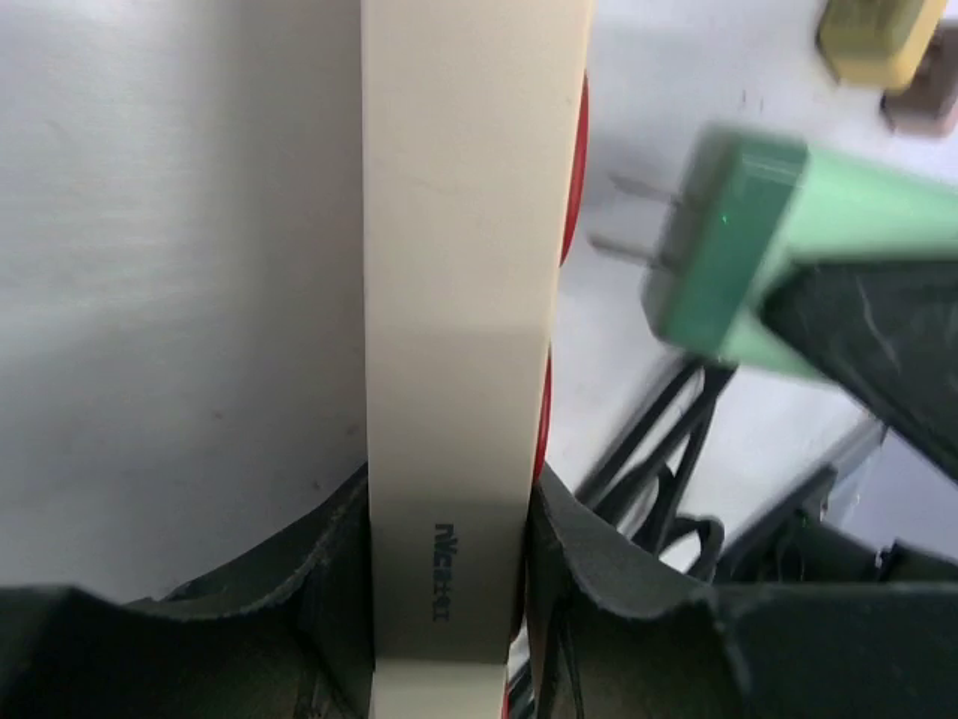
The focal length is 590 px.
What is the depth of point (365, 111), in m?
0.07
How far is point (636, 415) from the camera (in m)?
0.23
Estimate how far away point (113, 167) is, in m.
0.09
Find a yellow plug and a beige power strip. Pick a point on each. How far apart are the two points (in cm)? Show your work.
Yellow plug: pixel (873, 41), depth ≈ 20.8 cm
Beige power strip: pixel (470, 83), depth ≈ 7.4 cm
Difference across the image ≈ 16.3 cm
Depth difference = 20.8 - 7.4 = 13.4 cm
Total distance = sqrt(difference across the image^2 + depth difference^2) = sqrt(16.3^2 + 13.4^2) = 21.1 cm
